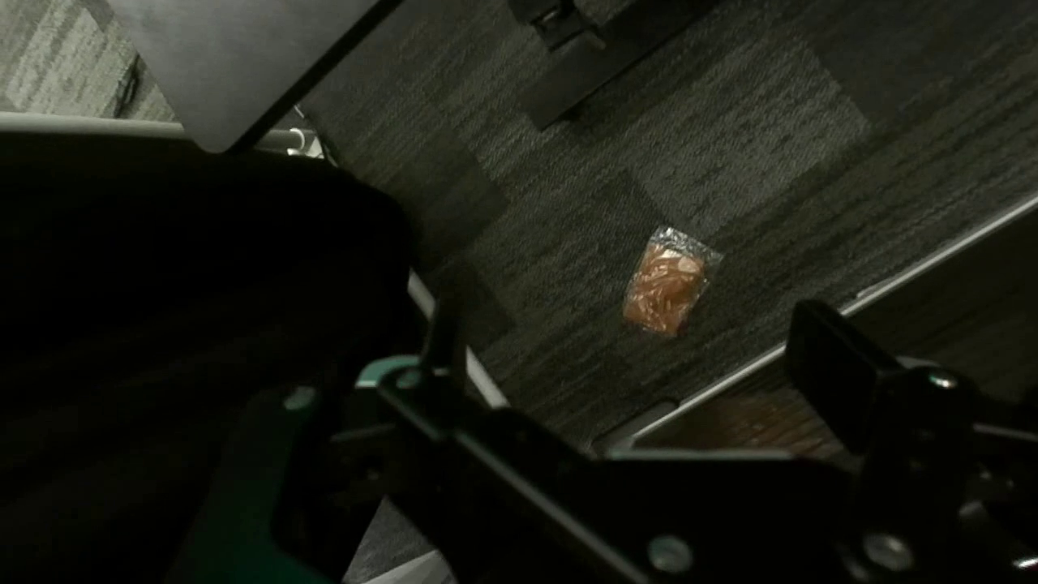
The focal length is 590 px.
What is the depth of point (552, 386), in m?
1.215
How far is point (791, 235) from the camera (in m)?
1.001
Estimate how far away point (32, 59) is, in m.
1.533
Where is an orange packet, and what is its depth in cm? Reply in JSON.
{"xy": [669, 284], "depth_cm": 108.5}
